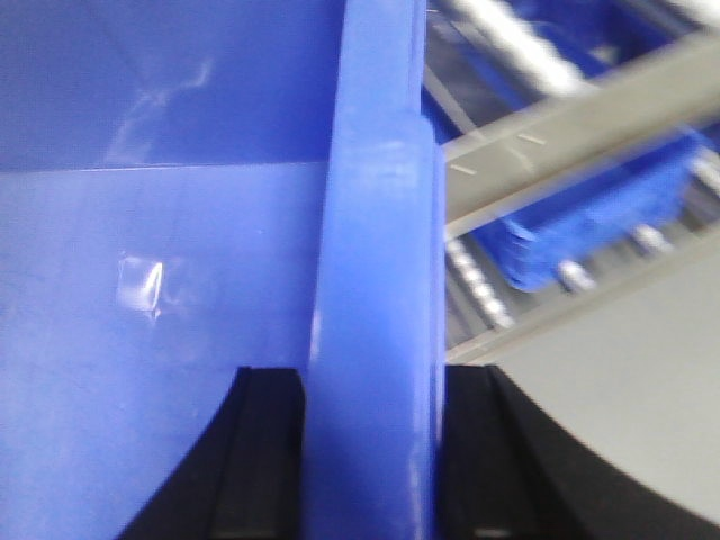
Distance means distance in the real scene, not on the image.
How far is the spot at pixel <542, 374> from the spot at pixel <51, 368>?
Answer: 904 mm
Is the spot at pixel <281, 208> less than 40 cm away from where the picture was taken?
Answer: Yep
